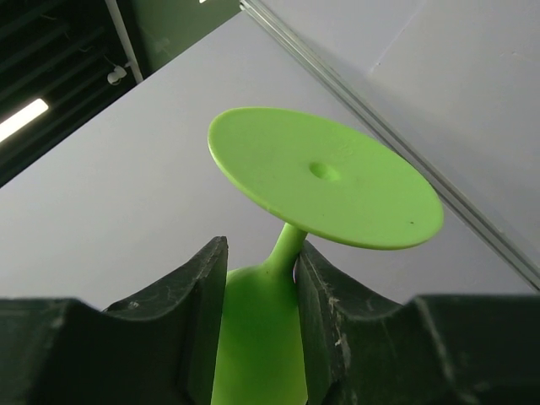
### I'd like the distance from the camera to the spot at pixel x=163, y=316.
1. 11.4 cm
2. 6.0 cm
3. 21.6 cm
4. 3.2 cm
2. 6.0 cm

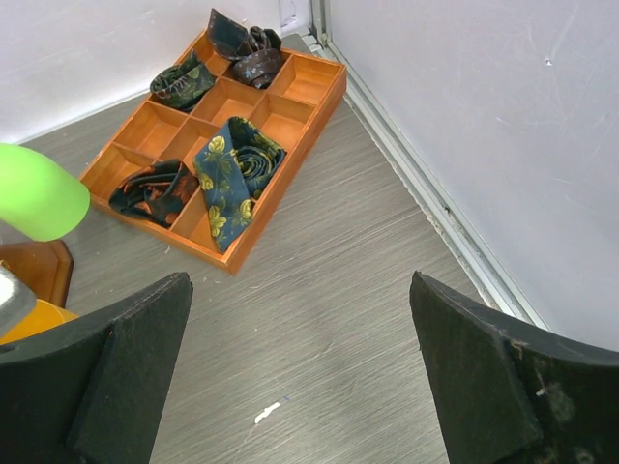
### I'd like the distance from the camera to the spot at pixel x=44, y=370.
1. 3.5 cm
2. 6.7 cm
2. 6.7 cm

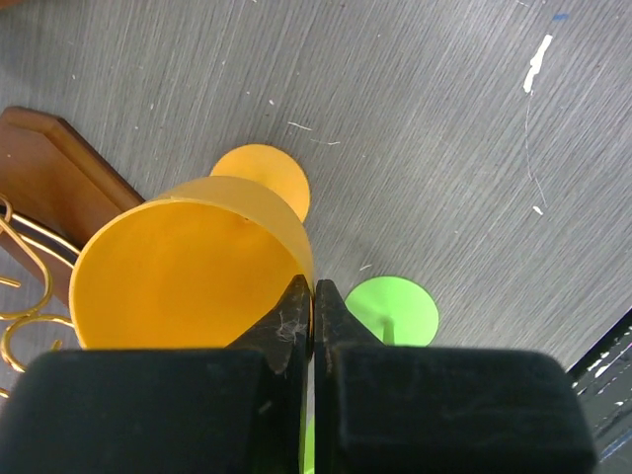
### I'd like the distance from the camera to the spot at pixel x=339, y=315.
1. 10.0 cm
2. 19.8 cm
1. 10.0 cm

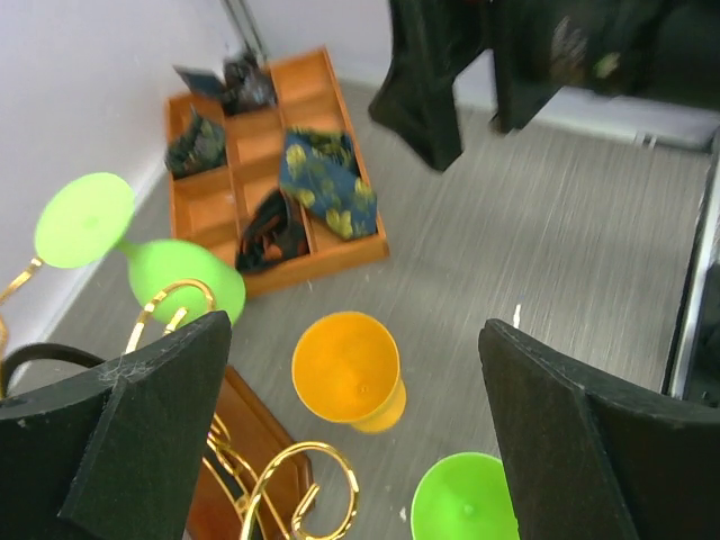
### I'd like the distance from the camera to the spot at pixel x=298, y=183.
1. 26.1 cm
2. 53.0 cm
2. 53.0 cm

